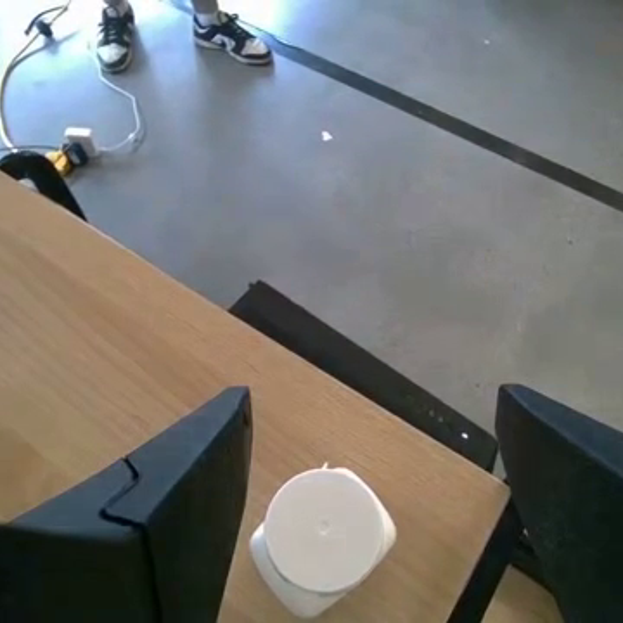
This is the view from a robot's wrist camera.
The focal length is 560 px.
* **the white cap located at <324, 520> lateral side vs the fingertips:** Left
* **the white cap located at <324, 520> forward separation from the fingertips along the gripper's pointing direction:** 5 centimetres
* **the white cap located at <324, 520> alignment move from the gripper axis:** Left: 1 centimetre / down: 7 centimetres
